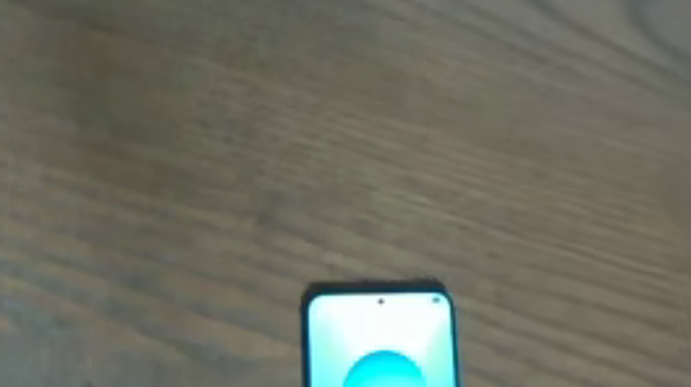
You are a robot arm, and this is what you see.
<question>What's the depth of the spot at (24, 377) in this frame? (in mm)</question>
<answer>354</answer>
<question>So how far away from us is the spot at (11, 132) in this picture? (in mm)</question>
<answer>371</answer>
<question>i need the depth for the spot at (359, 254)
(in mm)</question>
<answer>414</answer>
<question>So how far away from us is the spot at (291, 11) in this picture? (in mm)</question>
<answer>427</answer>
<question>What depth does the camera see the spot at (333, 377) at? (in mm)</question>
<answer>390</answer>
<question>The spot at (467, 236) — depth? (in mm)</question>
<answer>435</answer>
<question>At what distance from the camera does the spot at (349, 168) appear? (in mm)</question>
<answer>421</answer>
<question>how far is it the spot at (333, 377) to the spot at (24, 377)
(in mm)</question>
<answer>132</answer>
